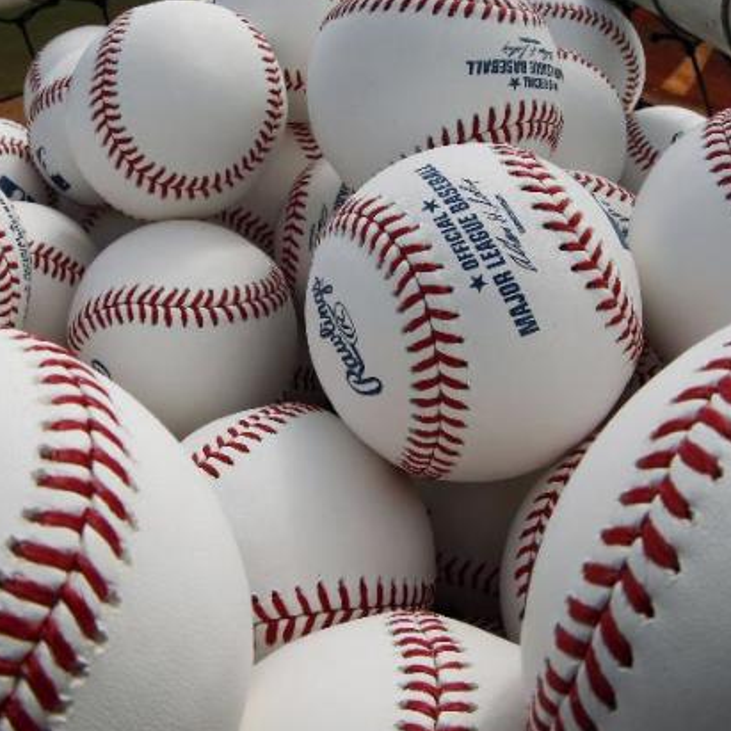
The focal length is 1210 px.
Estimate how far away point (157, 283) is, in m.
0.338
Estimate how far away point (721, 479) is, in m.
0.167
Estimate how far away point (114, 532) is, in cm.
18.2
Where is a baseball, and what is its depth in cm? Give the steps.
Position in the image: (473, 312)
Endpoints: (470, 144), (473, 479)
Apparent size = √((473 − 470)² + (479 − 144)²) = 335 px
True size ≈ 7.4 cm
Depth = focal length × true size / apparent size = 1210 × 7.4 / 335 = 26.7 cm
